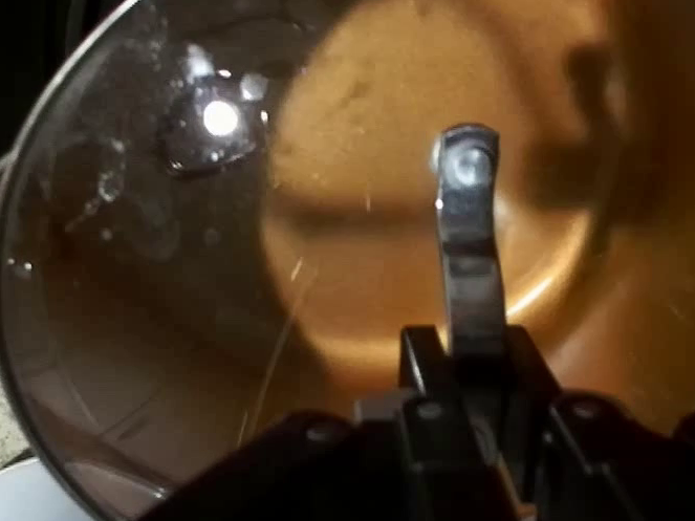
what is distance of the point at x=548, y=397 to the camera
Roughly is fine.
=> Approximately 13 cm
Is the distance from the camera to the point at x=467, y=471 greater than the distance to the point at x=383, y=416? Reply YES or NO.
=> NO
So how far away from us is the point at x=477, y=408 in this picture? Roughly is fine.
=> Approximately 15 cm
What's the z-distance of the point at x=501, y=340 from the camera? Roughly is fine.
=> Approximately 16 cm
